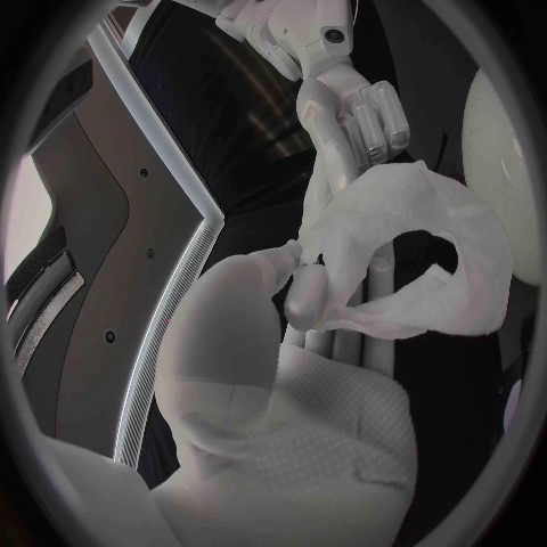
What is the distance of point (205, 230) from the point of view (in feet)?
4.54

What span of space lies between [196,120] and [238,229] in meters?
0.88

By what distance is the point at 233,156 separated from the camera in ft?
3.85

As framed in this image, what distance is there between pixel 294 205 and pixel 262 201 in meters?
0.35

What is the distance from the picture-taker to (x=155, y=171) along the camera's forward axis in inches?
36.83

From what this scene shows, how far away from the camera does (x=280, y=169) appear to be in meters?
1.19

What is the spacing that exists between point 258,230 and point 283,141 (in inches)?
23.53

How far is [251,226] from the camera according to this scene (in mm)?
1291

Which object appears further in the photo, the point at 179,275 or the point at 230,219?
the point at 230,219

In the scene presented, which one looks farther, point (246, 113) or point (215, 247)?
point (215, 247)

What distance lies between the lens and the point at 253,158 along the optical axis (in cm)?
116.4

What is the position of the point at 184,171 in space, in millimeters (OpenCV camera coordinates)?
(-851, -772, 1178)

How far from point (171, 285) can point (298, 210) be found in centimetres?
107.9

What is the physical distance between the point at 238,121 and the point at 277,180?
0.53 metres

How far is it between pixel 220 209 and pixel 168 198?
0.60 m

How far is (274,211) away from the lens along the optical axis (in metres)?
1.25

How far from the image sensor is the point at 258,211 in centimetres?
137.2

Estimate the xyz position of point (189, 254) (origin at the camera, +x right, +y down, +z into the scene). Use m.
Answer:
(-0.738, -0.137, 1.215)

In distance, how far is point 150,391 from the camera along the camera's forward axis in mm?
745

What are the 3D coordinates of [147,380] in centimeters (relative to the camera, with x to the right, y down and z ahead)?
(-87.3, 57.9, 75.2)

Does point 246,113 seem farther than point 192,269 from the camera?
No
